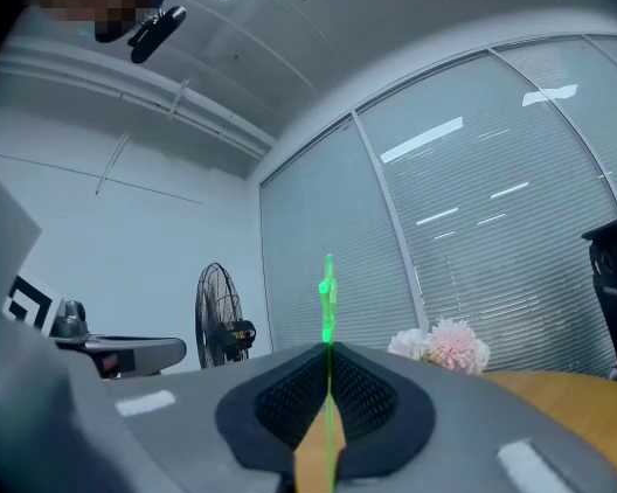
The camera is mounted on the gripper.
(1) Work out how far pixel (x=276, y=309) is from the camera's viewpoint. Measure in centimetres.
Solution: 131.2 cm
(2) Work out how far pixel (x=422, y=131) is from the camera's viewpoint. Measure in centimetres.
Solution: 76.4 cm
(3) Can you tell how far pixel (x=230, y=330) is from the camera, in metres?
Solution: 0.843 m
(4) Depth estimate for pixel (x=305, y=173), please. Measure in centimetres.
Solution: 135.5 cm
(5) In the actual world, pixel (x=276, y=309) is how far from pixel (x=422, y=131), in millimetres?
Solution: 1518 mm
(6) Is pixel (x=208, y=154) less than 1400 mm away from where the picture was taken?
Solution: Nope
